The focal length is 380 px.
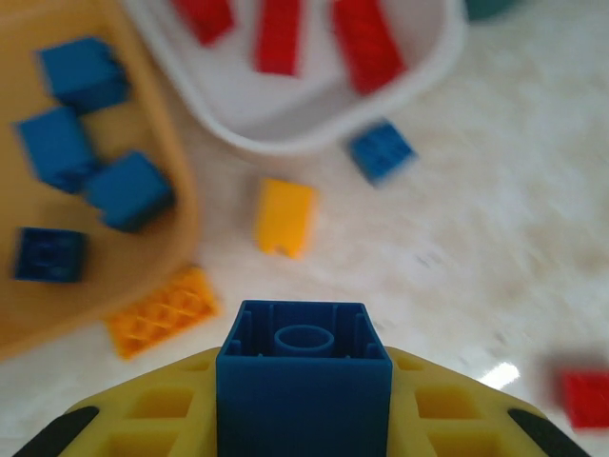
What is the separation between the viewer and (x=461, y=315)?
0.817 feet

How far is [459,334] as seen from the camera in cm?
24.7

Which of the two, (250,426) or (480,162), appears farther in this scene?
(480,162)

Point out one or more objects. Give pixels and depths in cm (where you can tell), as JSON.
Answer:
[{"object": "blue lego", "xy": [304, 367], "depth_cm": 6.5}, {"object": "orange container", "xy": [181, 205]}, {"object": "yellow lego", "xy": [284, 217], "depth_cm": 22.4}, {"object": "white container", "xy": [304, 133]}, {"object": "orange lego", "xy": [162, 312], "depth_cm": 22.5}]

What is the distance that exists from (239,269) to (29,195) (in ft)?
0.494

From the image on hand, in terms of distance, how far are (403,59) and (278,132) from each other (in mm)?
98

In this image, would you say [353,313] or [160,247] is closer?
[353,313]

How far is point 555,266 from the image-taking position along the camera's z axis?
0.839 feet

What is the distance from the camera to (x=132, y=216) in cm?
22.1

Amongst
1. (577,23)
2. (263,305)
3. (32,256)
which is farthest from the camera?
(577,23)

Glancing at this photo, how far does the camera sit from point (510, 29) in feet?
0.926

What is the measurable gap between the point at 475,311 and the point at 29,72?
1.155ft

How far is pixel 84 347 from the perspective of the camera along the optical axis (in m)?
0.240

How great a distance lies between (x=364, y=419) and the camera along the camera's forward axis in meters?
0.065

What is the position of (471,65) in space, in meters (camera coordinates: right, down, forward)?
(0.129, -0.124, 0.277)

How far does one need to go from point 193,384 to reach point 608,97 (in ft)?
1.143

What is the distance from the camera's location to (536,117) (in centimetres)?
27.2

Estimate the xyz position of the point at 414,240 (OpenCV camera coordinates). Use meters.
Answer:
(0.079, 0.006, 0.256)
